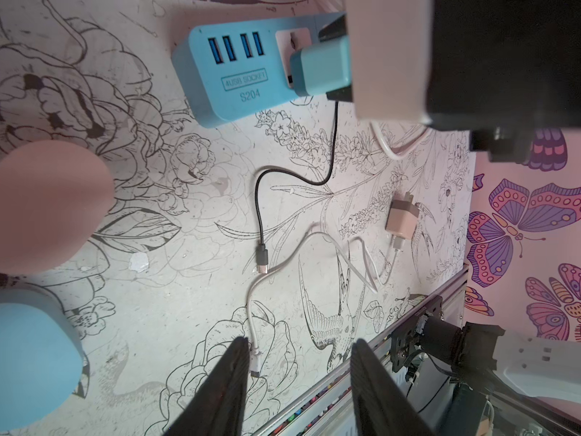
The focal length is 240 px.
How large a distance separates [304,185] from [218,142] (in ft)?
0.300

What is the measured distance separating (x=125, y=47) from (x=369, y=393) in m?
0.194

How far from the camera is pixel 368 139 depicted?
0.294 m

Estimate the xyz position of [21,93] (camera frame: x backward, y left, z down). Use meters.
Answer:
(-0.120, 0.127, -0.055)

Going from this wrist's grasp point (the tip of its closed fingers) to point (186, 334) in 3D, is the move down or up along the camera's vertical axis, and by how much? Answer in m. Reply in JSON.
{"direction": "down", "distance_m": 0.032}

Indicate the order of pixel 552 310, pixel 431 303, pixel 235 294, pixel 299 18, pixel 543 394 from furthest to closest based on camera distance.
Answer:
pixel 552 310 → pixel 431 303 → pixel 543 394 → pixel 235 294 → pixel 299 18

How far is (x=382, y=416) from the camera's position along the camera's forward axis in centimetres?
6.1

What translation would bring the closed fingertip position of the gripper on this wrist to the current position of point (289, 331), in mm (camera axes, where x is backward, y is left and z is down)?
(-158, 5, 61)

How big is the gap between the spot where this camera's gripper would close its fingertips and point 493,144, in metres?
0.119

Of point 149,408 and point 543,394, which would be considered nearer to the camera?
point 149,408

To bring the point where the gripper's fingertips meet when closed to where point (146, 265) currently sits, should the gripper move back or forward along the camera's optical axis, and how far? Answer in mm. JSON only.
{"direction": "forward", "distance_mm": 68}

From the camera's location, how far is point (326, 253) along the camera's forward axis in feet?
0.898

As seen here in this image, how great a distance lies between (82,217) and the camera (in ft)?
0.399

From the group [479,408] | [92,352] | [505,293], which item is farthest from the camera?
[479,408]

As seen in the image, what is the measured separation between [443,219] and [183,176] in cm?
50.7

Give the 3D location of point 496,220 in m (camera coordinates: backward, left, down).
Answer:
(-0.586, -0.517, 0.005)

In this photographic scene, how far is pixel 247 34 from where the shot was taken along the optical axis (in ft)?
0.497

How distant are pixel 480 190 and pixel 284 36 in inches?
26.06

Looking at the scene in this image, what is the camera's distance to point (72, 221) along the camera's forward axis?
12.0 centimetres

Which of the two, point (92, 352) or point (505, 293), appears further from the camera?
point (505, 293)

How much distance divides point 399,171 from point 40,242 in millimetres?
369

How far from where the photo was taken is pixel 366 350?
83 mm

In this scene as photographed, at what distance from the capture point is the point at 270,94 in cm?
16.7

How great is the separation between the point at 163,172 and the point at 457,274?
685 mm

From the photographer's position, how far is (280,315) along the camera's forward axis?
242 mm

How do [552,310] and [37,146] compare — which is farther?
[552,310]

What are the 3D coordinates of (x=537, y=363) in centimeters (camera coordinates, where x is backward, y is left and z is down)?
(-29.8, -31.4, 17.3)
